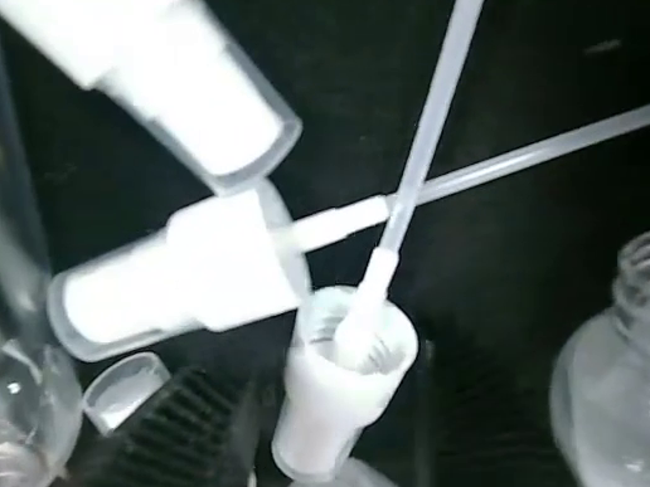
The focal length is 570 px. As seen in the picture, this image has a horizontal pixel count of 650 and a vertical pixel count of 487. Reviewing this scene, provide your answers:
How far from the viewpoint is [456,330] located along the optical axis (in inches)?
4.60

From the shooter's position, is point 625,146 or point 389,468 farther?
point 389,468

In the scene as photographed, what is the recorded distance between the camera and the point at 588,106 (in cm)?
9.3

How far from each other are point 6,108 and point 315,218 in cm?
5.6

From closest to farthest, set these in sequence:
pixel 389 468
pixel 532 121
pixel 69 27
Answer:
pixel 69 27 → pixel 532 121 → pixel 389 468

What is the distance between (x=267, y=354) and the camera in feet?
0.409

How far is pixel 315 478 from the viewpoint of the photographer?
0.452ft

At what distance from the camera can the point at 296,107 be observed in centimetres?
9.5

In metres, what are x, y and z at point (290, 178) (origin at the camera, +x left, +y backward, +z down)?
(0.006, -0.102, -0.012)

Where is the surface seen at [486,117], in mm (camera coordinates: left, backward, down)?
(-27, -95, -21)

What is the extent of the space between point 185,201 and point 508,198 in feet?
0.192

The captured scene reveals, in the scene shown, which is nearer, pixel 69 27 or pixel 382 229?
pixel 69 27

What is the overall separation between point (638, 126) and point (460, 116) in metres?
0.029

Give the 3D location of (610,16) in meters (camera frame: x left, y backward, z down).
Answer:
(-0.043, -0.087, -0.034)

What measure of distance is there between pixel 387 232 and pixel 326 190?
1.3 cm

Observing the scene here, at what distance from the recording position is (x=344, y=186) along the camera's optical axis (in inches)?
4.02

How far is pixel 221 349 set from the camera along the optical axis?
0.408ft

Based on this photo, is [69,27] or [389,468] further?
[389,468]

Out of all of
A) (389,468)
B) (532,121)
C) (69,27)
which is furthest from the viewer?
(389,468)

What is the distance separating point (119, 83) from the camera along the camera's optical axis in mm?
77

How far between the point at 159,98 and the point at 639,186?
0.080 m

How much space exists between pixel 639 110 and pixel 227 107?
0.066m

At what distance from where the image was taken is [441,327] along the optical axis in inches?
4.60
